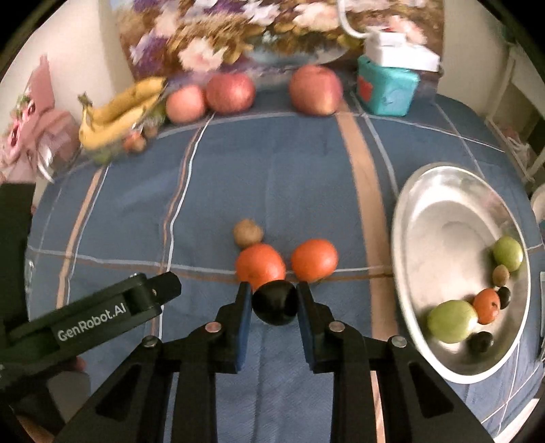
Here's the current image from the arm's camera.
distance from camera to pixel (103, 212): 244 mm
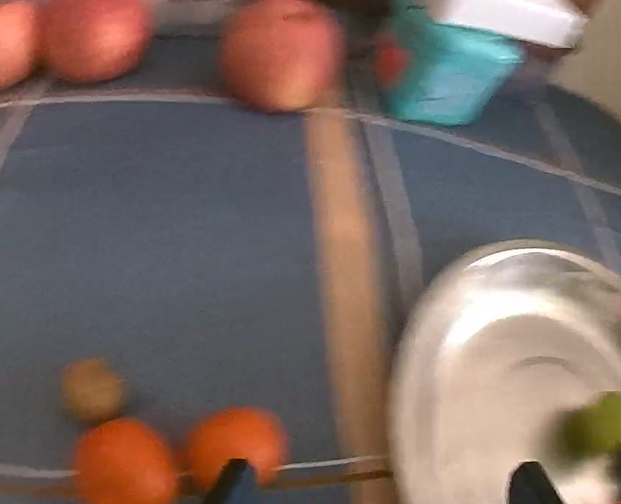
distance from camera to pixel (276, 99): 275 mm
